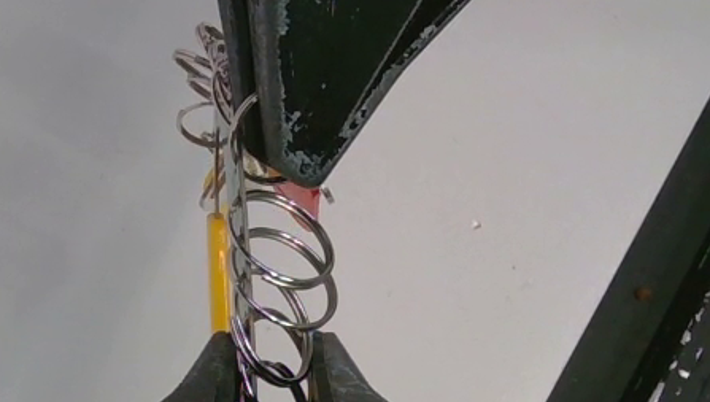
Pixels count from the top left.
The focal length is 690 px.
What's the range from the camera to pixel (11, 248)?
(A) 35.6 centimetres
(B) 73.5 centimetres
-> A
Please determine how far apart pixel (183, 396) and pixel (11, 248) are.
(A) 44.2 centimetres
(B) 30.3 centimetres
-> B
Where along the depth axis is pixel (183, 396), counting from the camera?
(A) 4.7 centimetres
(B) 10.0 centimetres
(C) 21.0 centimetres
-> B
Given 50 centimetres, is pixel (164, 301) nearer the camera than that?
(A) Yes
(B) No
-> A
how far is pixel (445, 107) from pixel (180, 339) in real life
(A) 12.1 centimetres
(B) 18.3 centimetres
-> B
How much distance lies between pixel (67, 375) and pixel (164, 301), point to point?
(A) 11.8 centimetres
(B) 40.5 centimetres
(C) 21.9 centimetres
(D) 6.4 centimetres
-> D
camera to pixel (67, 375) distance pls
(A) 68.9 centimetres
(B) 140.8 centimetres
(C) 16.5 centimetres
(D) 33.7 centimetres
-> D
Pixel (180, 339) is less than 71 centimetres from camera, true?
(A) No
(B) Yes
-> B
